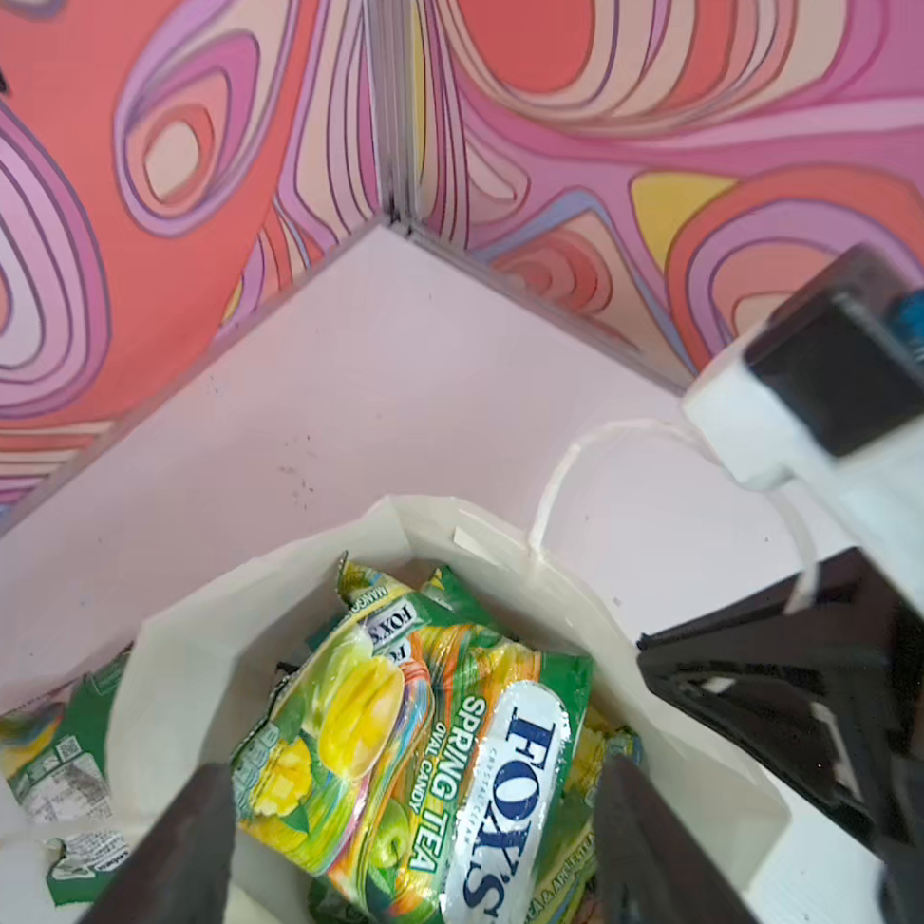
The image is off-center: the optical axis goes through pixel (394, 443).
Locate the packet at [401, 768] relative to the gripper fingertips. Express the answer as x, y, z in centimeters on the camera axes x right, y down, z forward.
=> (-0.1, 8.3, 18.3)
